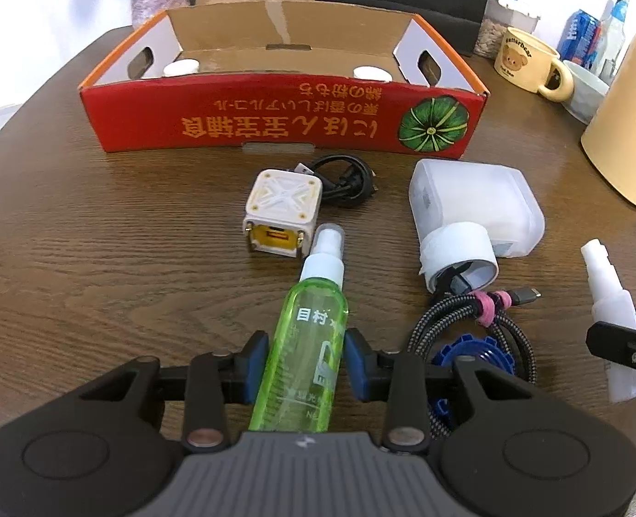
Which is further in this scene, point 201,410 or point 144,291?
point 144,291

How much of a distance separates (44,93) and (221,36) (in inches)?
11.03

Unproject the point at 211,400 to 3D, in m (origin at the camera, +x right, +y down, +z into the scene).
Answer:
(-0.025, 0.033, 0.073)

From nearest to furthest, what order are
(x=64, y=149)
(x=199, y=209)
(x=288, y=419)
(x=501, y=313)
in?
1. (x=288, y=419)
2. (x=501, y=313)
3. (x=199, y=209)
4. (x=64, y=149)

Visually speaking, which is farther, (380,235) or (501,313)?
(380,235)

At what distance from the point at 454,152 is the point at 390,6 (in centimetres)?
31.5

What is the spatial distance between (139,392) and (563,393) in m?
0.235

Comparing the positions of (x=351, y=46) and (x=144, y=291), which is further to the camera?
(x=351, y=46)

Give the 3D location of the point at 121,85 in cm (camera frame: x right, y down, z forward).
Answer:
(-14.7, -13.0, 20.3)

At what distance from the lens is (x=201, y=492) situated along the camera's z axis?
1.70 inches

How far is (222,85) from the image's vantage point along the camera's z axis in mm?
214

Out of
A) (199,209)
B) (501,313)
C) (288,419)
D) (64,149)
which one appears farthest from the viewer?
(64,149)

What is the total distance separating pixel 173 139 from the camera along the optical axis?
0.835 feet

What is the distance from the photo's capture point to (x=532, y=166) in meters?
0.296

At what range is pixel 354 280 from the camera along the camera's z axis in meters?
0.207

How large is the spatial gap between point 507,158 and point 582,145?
0.612ft

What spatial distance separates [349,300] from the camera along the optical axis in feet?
0.653

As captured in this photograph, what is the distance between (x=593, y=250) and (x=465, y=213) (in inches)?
3.48

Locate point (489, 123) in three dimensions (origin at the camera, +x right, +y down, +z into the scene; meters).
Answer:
(0.195, -0.151, 0.332)

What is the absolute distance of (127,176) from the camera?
24.3 cm

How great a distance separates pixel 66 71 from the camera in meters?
0.375

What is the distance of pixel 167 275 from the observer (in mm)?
198

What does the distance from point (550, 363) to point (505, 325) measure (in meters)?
0.052
